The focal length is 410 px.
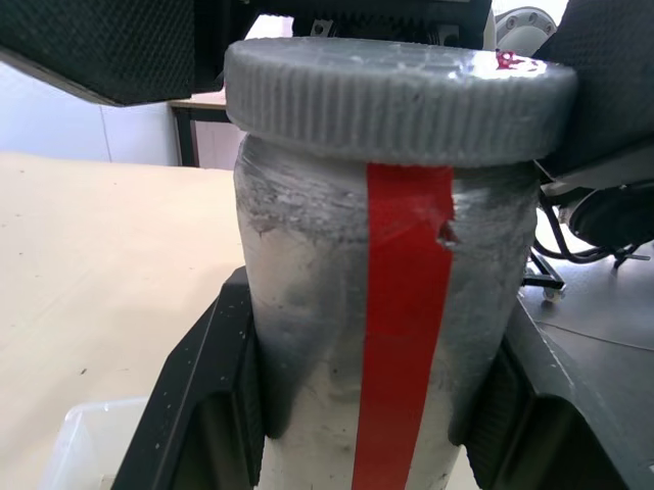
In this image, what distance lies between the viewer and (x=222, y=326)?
69mm

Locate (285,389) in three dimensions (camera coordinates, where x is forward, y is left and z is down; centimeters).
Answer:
(6.8, 0.7, 2.4)

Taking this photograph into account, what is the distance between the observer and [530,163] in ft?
0.201

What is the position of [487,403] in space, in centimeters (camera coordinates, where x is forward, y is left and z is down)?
(6.8, -2.7, 2.7)

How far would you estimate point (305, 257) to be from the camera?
5.7cm

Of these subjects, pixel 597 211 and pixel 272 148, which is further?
pixel 597 211

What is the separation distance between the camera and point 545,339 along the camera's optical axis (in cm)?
6.7

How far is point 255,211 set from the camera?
60mm

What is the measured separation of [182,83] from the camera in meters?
0.072

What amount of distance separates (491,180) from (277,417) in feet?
0.180

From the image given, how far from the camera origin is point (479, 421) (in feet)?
0.231

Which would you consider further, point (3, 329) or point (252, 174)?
point (3, 329)

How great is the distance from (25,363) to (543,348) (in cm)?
36.0

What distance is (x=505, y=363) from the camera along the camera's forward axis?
0.209 ft

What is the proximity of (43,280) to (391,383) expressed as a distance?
450 millimetres

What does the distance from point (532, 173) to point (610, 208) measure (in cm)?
29.3

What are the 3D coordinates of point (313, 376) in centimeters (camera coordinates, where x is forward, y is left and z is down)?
(6.3, 0.2, 2.1)

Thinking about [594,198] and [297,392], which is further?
[594,198]

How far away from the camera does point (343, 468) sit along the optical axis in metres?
0.072

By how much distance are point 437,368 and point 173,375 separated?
4.1 cm

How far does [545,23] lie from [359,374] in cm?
24.0
